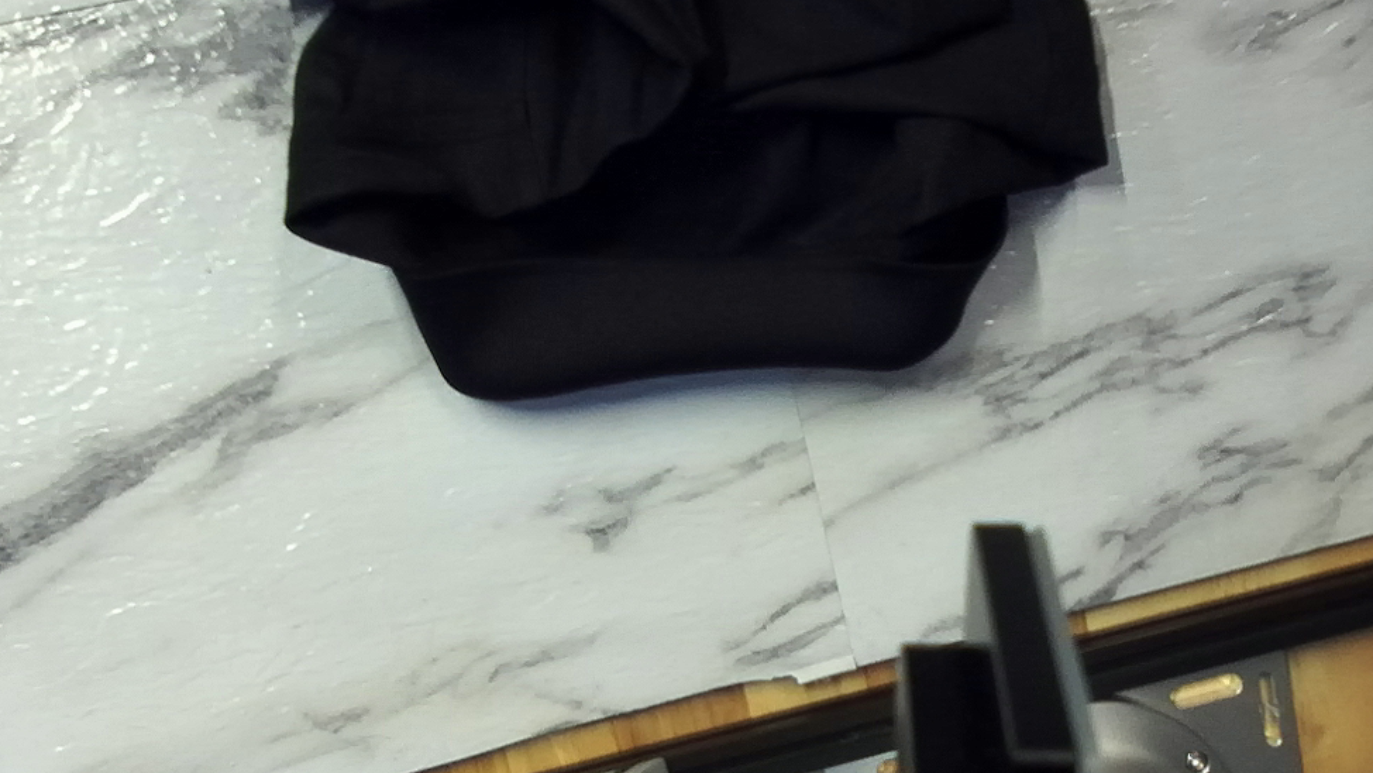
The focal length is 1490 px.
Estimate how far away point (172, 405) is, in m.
0.50
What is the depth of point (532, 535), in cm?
52.7
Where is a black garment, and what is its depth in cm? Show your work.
Location: (698, 67)
Edges: (298, 94), (1097, 94)
Span in the image = 1097 - 298 = 799 px
Actual span ~ 26.1 cm
Distance from the camera = focal length * actual span / span in the image = 1490 * 26.1 / 799 = 48.7 cm
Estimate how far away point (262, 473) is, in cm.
50.8
